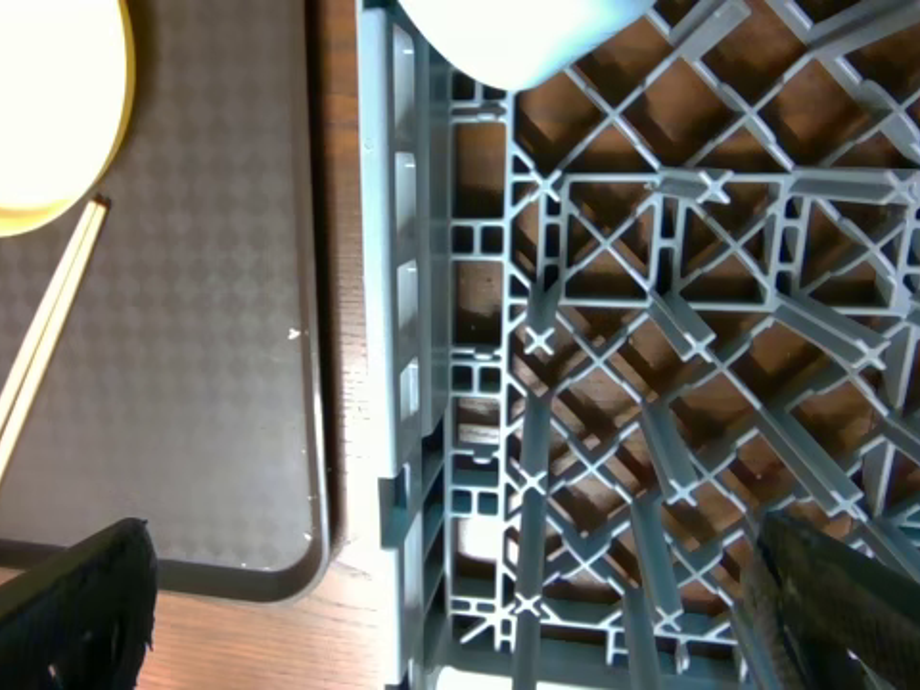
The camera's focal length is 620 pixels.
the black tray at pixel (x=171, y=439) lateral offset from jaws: Left by 16 cm
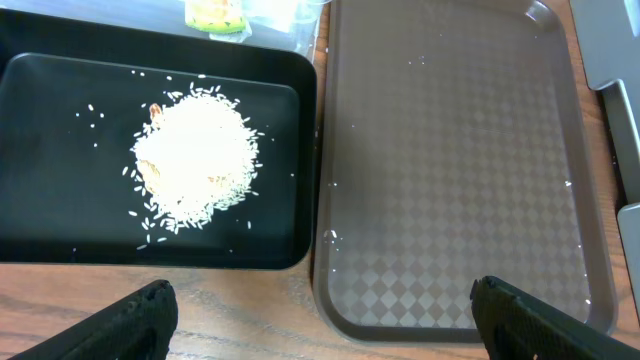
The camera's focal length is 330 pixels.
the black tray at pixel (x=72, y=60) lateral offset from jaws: Left by 22 cm
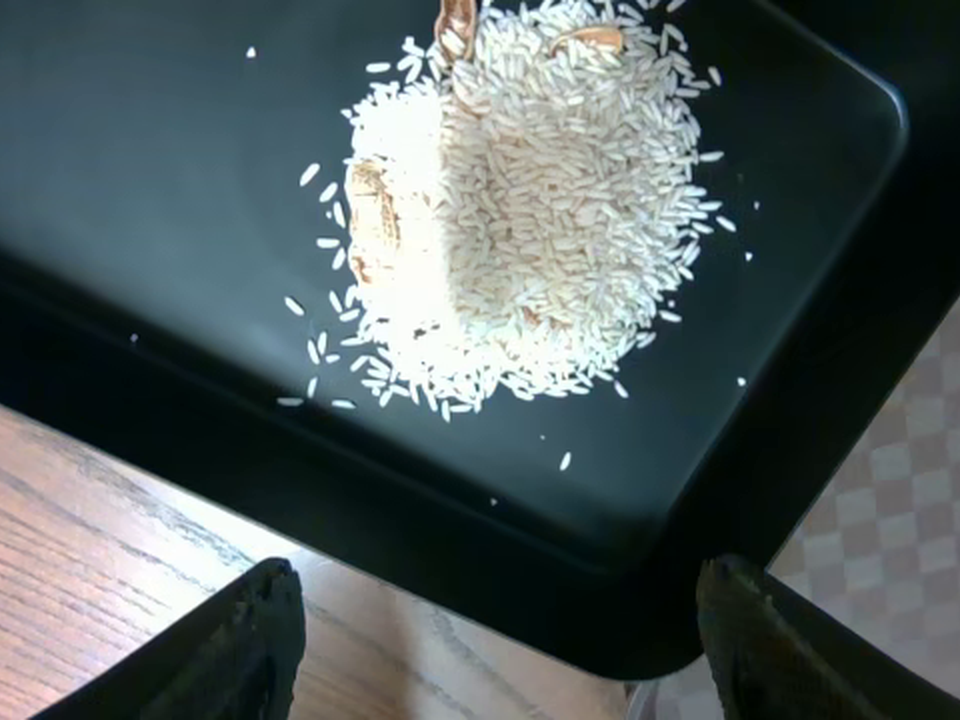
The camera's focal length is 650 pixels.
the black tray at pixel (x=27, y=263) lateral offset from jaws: Left by 13 cm
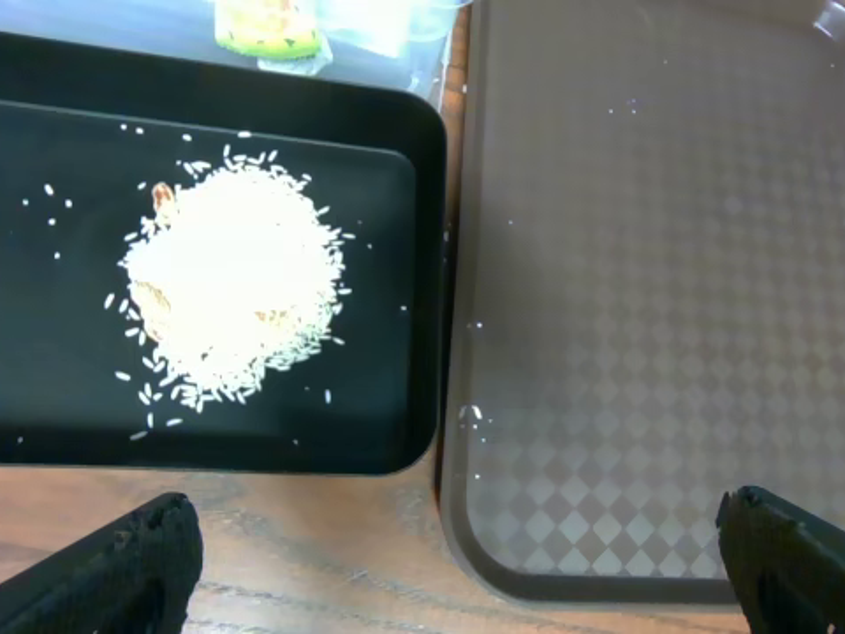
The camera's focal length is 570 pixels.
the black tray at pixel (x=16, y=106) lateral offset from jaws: Left by 22 cm
